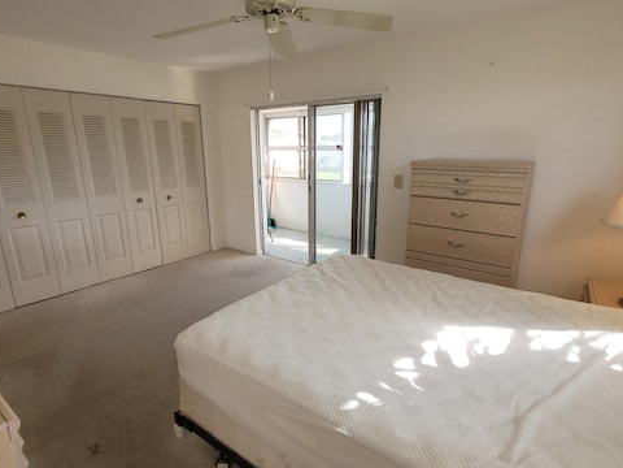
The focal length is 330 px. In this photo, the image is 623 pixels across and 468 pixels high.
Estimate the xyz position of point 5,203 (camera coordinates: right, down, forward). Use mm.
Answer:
(-2678, -268, 2943)

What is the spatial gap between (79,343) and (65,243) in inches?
50.7

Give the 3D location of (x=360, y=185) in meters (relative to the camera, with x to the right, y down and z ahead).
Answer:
(0.52, -0.52, 3.55)

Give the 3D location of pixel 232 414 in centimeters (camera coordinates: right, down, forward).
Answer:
(-30, 68, 127)

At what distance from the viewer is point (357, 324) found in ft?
4.97

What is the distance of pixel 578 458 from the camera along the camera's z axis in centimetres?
84

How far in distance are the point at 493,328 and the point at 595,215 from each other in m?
1.61

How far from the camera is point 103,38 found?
2.85 meters

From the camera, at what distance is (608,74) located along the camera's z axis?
85.9 inches

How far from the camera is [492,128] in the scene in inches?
104

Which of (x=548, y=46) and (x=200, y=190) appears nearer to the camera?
(x=548, y=46)

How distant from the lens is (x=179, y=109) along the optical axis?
4.08 m

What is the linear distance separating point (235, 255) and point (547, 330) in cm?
379

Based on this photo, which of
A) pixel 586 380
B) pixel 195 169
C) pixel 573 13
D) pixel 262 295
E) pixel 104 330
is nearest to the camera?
pixel 586 380

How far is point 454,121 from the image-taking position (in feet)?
9.17

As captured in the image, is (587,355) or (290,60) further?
(290,60)

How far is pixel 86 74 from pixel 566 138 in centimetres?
420

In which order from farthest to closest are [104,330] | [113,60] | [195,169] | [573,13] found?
[195,169] > [113,60] > [104,330] > [573,13]

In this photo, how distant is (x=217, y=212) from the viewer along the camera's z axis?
4752mm

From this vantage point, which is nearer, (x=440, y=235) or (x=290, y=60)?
(x=440, y=235)

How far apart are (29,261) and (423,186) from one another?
3611mm

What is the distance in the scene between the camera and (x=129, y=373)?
2218 millimetres

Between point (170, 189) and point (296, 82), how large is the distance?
198 centimetres
